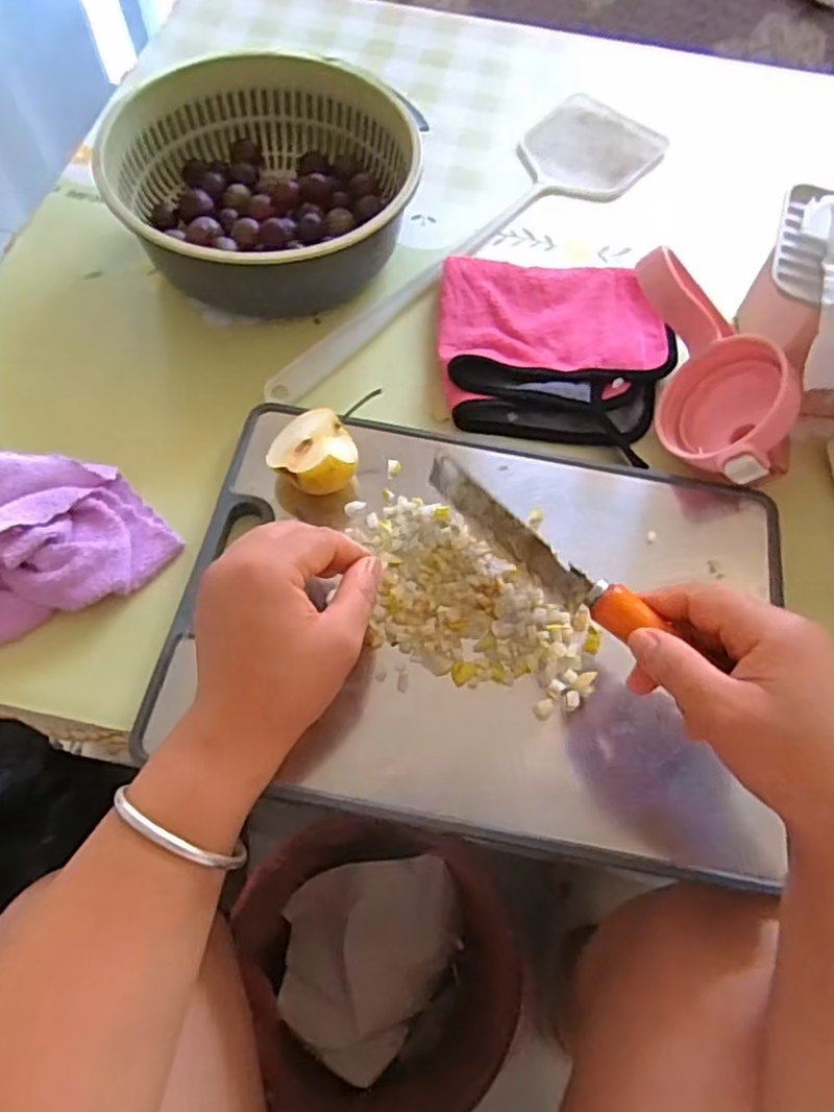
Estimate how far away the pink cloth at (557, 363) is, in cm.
49.9
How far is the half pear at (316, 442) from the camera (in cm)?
42.7
